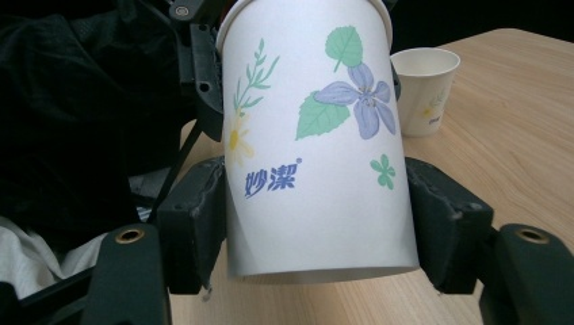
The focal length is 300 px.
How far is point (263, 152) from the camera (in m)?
0.08
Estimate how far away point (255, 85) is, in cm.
8.6
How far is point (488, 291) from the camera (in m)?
0.07
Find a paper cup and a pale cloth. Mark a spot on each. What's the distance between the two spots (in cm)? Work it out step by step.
Paper cup: at (320, 215), depth ≈ 7.1 cm
Pale cloth: at (33, 268), depth ≈ 22.4 cm
Offset across the image ≈ 21.3 cm
Depth offset = 22.4 − 7.1 = 15.3 cm
Total distance = √(offset across the image² + depth offset²) = √(21.3² + 15.3²) = 26.2 cm
